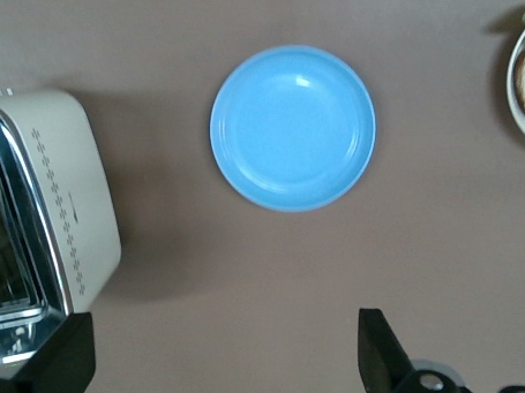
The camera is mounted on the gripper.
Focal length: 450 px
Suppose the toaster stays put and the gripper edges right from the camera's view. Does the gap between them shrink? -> no
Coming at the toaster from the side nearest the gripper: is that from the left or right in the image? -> right
